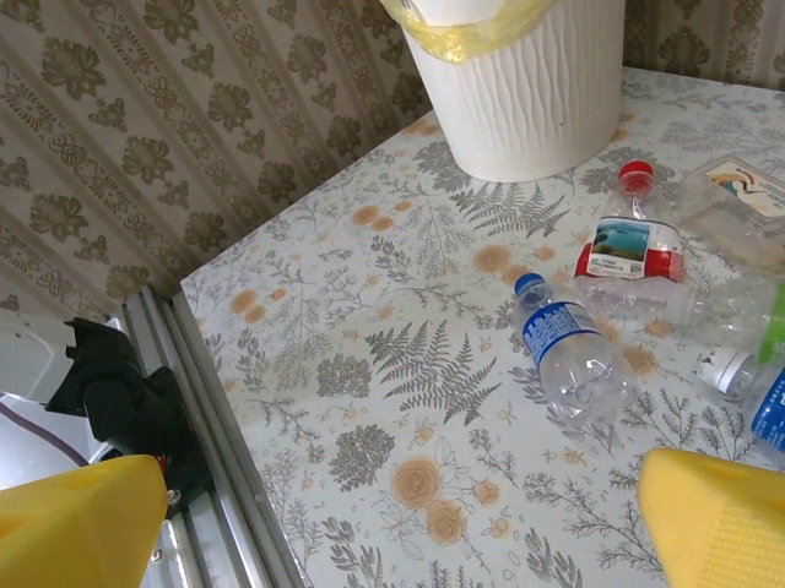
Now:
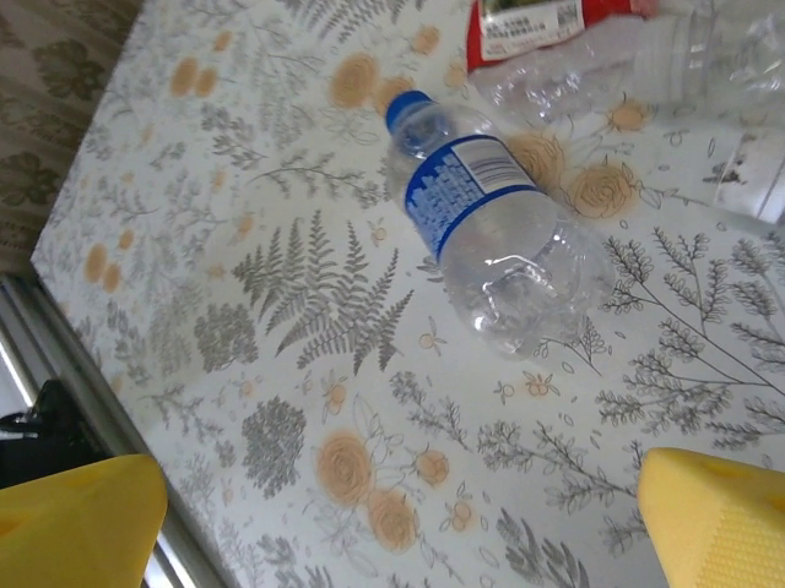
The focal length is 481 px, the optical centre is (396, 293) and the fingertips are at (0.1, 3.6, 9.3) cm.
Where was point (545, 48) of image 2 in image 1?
[621, 278]
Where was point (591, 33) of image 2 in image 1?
[648, 280]
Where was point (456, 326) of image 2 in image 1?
[526, 411]
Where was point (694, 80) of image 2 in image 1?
[696, 318]
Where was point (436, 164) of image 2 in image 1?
[553, 309]
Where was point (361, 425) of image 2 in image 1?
[439, 456]
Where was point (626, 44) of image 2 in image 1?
[664, 291]
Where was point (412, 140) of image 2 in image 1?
[535, 296]
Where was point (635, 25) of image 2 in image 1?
[670, 283]
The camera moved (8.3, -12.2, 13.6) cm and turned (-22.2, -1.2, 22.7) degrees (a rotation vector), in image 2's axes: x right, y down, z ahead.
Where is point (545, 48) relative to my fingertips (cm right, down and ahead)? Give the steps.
Match in image 1: (621, 278)
Lens distortion: small
With the camera's turn undone = (621, 278) rotated by (22.2, 1.2, -22.7) degrees = (598, -23)
Disparity in y = -23 - 48 = -71 px
Pixels from centre = -23 - 293 = -316 px
Depth = (focal length * move down - pixels from centre * move ahead) / disparity = (481 * (-12.2) - (-316) * 13.6) / (-71) = (-5868.2 - (-4297.6)) / (-71) = -1570.6 / (-71) = 22.1 cm
Right of the camera ≈ 6.9 cm
Down from the camera ≈ -11.4 cm
Offset = (right, down, depth) - fingertips = (6.9, -11.4, 22.1) - (0.1, 3.6, 9.3) = (6.8, -15.0, 12.8) cm
Between the fingers? no
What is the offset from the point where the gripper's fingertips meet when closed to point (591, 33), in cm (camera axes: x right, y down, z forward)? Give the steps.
Match in image 1: (648, 280)
Lens distortion: small
With the camera's turn undone = (648, 280) rotated by (22.2, 1.2, -22.7) degrees = (628, -34)
Disparity in y = -34 - 33 = -67 px
Pixels from centre = -34 - 293 = -327 px
Depth = (focal length * move down - pixels from centre * move ahead) / disparity = (481 * (-12.2) - (-327) * 13.6) / (-67) = (-5868.2 - (-4447.2)) / (-67) = -1421 / (-67) = 21.2 cm
Right of the camera ≈ 8.8 cm
Down from the camera ≈ -11.6 cm
Offset = (right, down, depth) - fingertips = (8.8, -11.6, 21.2) - (0.1, 3.6, 9.3) = (8.7, -15.2, 11.9) cm
Between the fingers? no
